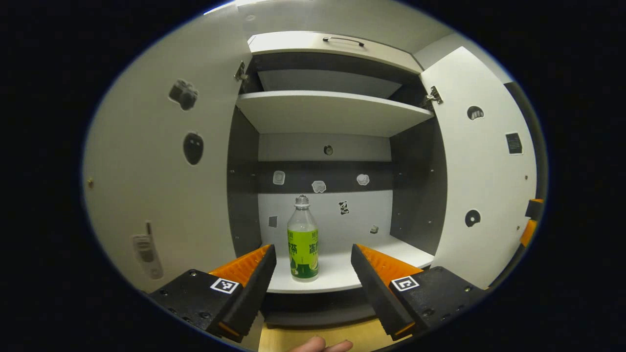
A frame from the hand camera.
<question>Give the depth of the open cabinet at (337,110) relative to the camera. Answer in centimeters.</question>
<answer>About 33.2cm.</answer>
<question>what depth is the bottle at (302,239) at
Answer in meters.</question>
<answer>About 0.267m.</answer>
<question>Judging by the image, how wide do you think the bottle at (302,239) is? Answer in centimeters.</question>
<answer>About 5.7cm.</answer>
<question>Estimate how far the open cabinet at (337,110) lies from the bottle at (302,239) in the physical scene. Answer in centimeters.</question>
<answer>About 32.6cm.</answer>
